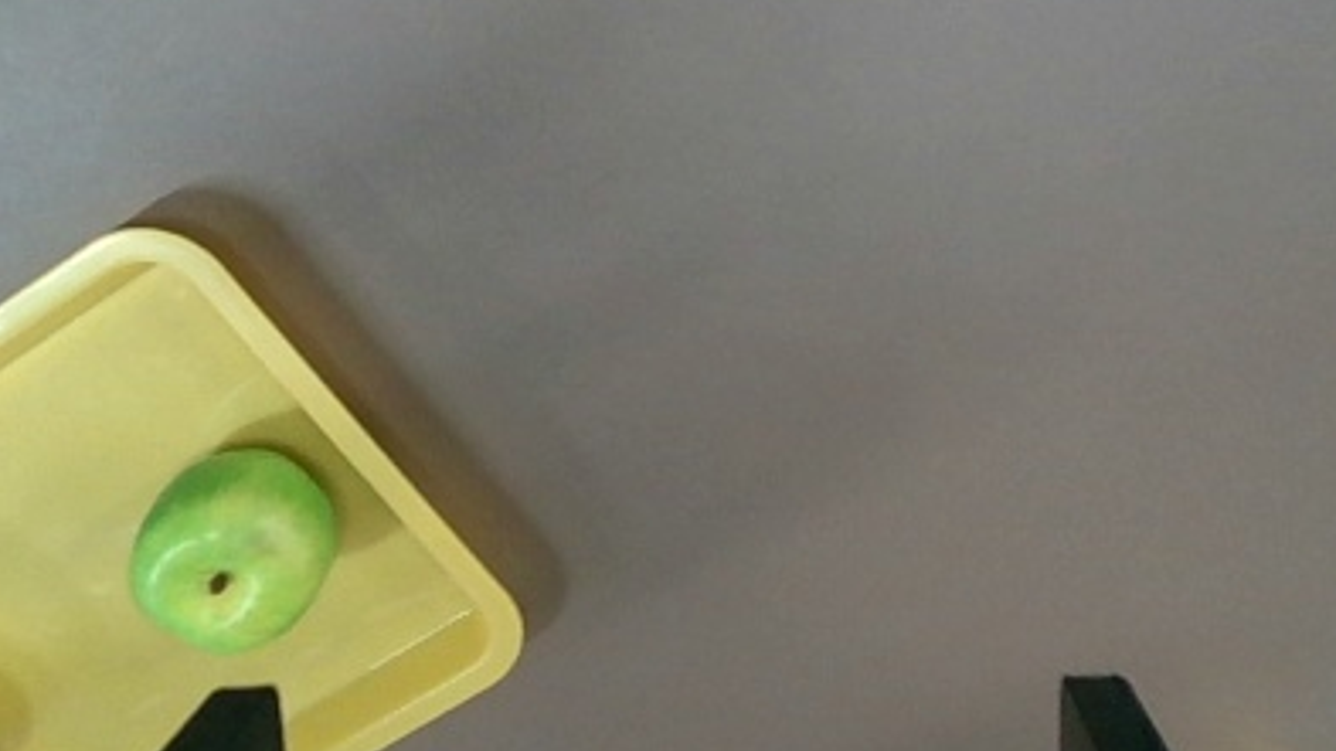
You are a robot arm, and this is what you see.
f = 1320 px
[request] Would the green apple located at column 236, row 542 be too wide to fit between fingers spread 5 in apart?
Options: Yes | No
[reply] No
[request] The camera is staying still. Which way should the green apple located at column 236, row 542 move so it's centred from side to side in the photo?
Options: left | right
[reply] right
